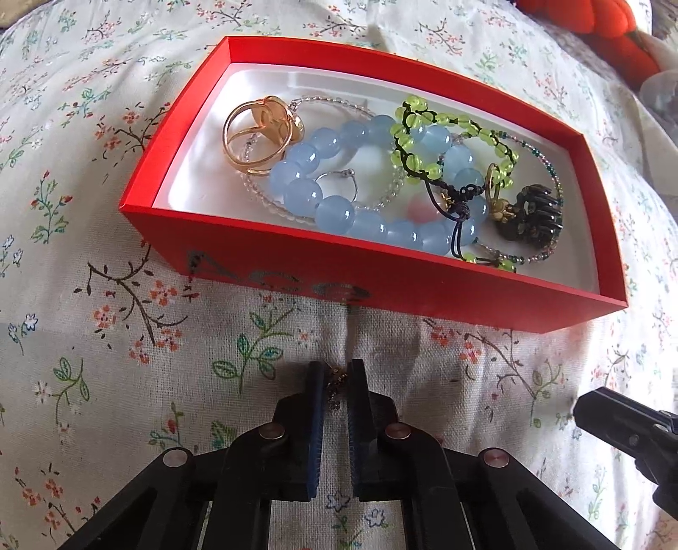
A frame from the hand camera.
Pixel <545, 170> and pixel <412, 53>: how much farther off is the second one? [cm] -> 9.4 centimetres
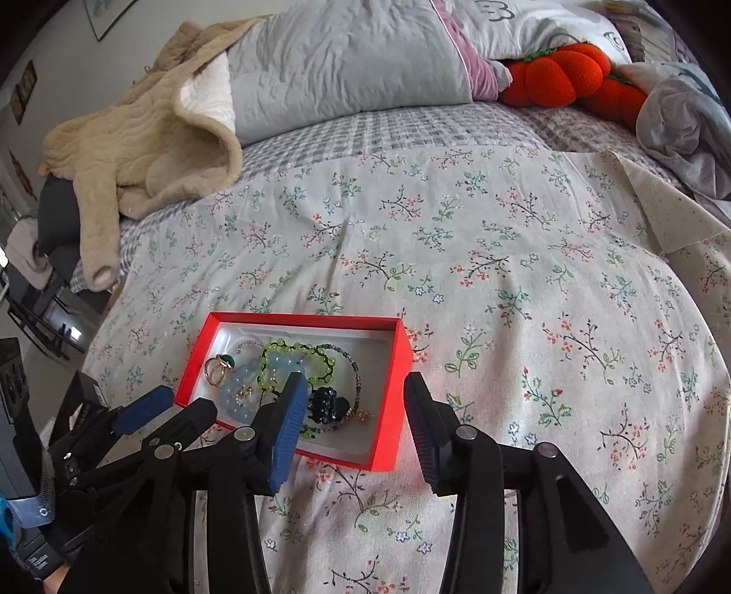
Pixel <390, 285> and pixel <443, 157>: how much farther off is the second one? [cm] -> 7.3 centimetres
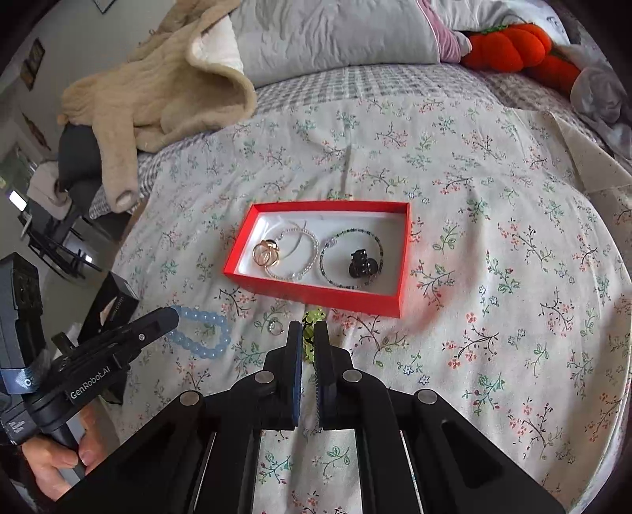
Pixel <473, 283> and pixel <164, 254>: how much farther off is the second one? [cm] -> 18.7 centimetres
